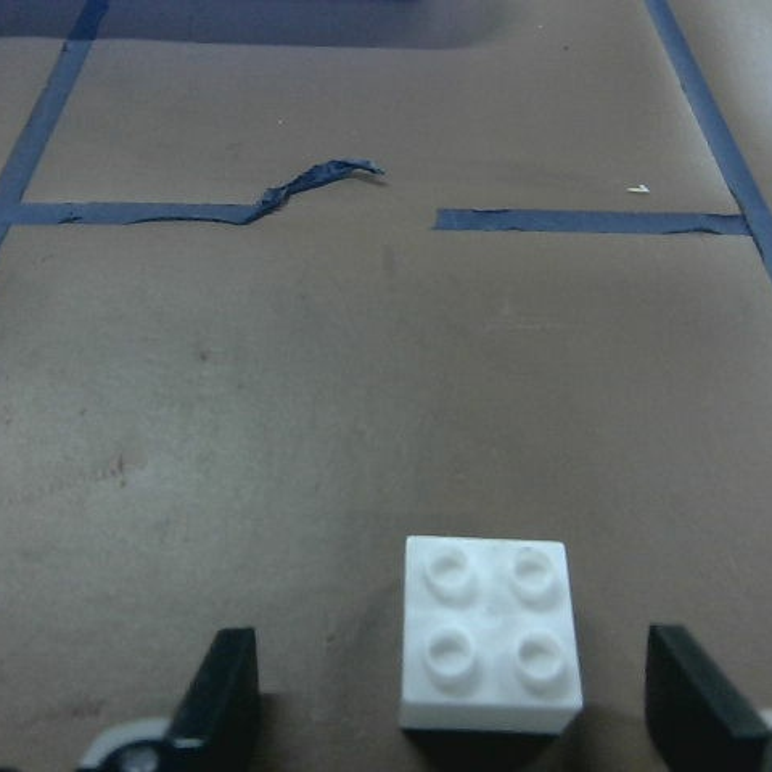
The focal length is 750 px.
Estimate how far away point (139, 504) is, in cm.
17.3
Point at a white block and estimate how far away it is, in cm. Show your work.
Location: (491, 652)
Endpoints: (490, 729), (496, 541)
Size in pixels = sqrt((496 - 490)^2 + (729 - 541)^2) = 188 px
Physical size: about 3.3 cm
Distance = focal length * physical size / size in pixels = 750 * 3.3 / 188 = 13.2 cm
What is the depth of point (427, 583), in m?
0.141
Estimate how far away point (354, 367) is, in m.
0.200
